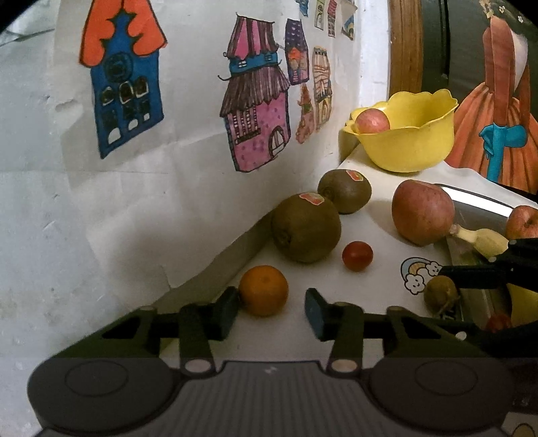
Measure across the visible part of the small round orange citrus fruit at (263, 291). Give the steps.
Real size ≈ 3.4 cm
Edge pixels: (256, 265), (271, 316)
Size in pixels = √((271 − 256)² + (316 − 265)²) = 53 px
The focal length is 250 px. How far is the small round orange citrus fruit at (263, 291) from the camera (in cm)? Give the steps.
Depth = focal length × real size / size in pixels = 250 × 3.4 / 53 = 16.0 cm
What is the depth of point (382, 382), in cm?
4.7
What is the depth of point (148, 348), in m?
0.069
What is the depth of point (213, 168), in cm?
13.7
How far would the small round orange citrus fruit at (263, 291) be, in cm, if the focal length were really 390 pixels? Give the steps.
Depth = focal length × real size / size in pixels = 390 × 3.4 / 53 = 25.0 cm
